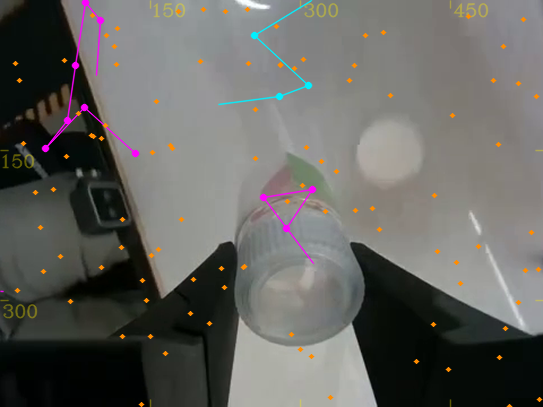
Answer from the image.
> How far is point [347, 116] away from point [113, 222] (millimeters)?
Around 242 millimetres.
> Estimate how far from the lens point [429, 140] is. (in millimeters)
Around 309 millimetres.
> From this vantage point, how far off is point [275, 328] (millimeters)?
Around 84 millimetres.
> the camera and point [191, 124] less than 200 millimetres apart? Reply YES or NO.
NO.
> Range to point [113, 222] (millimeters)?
Around 352 millimetres.
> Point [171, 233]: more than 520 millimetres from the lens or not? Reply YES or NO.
NO.
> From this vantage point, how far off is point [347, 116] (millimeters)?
Around 327 millimetres.
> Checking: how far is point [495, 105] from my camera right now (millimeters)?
Around 295 millimetres.
